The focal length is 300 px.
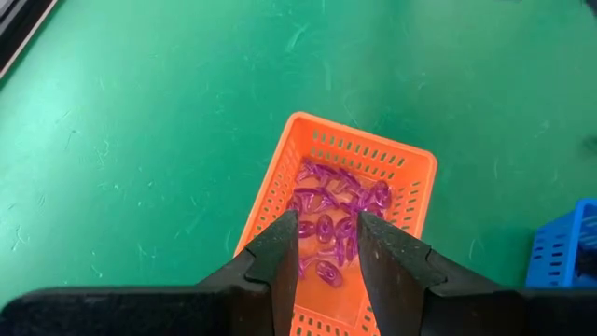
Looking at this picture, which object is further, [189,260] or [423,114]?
[423,114]

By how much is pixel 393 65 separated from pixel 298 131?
0.139 meters

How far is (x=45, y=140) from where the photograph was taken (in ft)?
0.946

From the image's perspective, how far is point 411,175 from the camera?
0.780 ft

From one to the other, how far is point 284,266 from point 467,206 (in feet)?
0.808

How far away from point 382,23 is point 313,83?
0.104 m

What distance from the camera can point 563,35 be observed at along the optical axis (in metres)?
0.314

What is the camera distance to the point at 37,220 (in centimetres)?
26.7

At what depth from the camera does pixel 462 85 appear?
0.980 ft

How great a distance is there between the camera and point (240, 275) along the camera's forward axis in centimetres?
6.1

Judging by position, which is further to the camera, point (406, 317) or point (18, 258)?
point (18, 258)

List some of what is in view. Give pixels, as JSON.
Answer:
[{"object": "orange mesh tray", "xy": [401, 163]}]

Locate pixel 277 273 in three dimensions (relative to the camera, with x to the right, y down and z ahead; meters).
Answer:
(-0.005, 0.021, 0.063)

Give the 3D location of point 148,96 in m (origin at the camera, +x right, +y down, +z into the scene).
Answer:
(-0.152, -0.074, 0.300)

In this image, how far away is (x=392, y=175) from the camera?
0.254 meters

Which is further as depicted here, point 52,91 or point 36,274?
point 52,91

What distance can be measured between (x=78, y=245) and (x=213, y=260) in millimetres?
120

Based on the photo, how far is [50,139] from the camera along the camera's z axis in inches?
11.36
